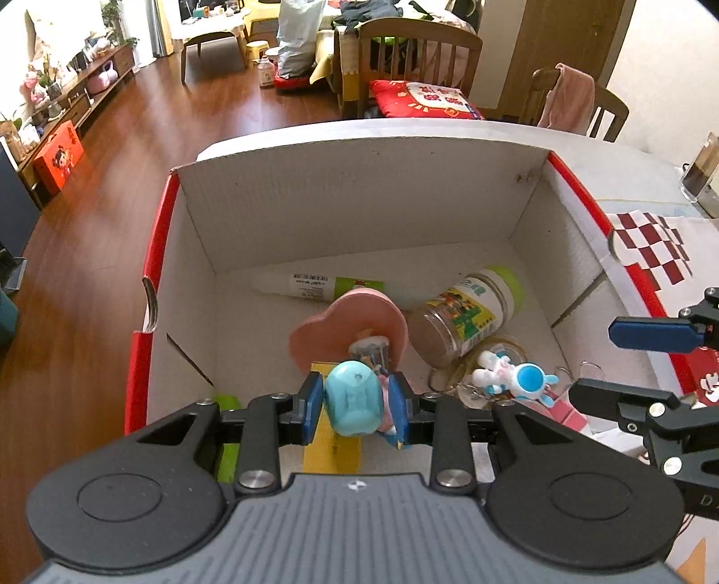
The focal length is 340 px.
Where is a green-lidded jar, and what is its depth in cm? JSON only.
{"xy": [470, 311], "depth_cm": 20.7}
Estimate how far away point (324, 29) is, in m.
1.725
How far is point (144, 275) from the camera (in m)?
0.135
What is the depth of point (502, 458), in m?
0.075
